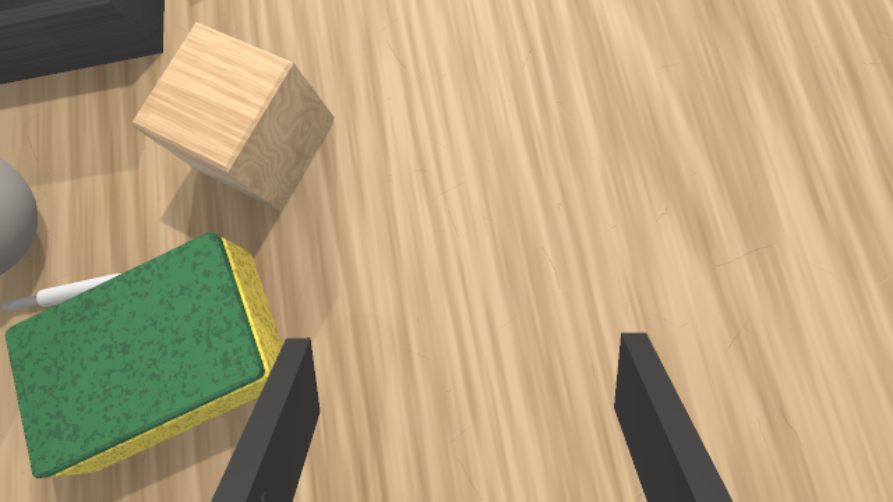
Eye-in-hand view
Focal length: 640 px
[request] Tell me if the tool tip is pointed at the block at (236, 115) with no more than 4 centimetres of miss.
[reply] No
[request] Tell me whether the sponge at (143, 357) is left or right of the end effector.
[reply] Left
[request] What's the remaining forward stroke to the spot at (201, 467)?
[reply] Roughly 7.7 centimetres
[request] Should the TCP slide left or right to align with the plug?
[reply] Left
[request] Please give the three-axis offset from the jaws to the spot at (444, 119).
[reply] 0.7 centimetres left; 1.5 centimetres up; 15.1 centimetres forward
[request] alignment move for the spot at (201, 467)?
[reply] 9.6 centimetres left; 9.8 centimetres down
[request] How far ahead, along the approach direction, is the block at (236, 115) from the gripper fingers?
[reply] Roughly 11.5 centimetres
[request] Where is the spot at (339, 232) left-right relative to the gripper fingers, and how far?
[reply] 4.8 centimetres left
